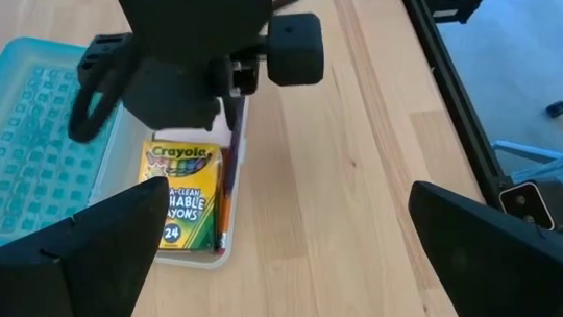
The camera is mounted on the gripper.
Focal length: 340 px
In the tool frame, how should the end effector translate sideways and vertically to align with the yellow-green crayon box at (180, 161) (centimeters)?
8.2 centimetres to the left, then 6.9 centimetres down
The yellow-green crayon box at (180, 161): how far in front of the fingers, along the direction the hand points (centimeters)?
18.6 centimetres
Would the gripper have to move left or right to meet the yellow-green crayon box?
Left
